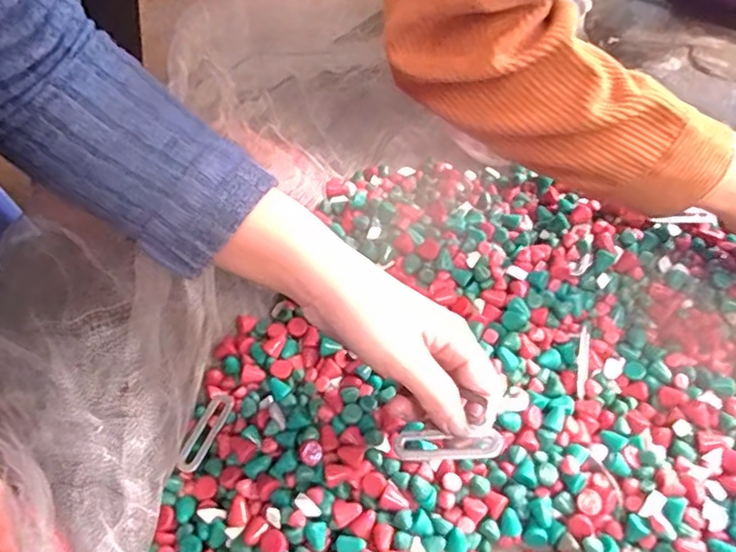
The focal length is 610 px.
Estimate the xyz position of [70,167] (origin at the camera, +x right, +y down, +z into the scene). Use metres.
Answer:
(-0.155, -0.056, 0.309)

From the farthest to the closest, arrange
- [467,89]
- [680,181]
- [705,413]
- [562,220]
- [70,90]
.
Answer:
1. [562,220]
2. [705,413]
3. [680,181]
4. [467,89]
5. [70,90]

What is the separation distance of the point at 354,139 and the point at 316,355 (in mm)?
202

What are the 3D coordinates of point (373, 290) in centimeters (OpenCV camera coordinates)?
(0.3, 0.7, 32.2)

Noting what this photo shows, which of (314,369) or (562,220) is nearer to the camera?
(314,369)

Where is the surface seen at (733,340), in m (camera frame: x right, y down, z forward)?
(0.262, 0.046, 0.451)

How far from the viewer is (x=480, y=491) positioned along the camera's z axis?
1.247 feet

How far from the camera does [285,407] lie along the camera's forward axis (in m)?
0.41

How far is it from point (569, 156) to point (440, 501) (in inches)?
8.70

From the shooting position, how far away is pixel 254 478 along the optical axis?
14.95 inches

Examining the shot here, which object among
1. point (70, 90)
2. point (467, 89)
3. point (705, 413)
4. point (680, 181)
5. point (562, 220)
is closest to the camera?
point (70, 90)

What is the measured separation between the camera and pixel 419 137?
55.6 cm

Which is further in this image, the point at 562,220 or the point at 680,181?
the point at 562,220

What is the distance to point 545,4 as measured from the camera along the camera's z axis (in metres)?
0.31

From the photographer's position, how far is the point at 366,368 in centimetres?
41.7

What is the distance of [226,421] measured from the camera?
16.14 inches

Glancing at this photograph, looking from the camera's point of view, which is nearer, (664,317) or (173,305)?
(173,305)

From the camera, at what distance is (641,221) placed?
0.48m

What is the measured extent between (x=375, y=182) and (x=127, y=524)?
0.33 meters

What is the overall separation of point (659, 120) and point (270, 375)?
291 mm

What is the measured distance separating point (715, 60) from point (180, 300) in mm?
583

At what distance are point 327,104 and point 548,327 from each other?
253mm

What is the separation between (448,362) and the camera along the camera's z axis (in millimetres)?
326
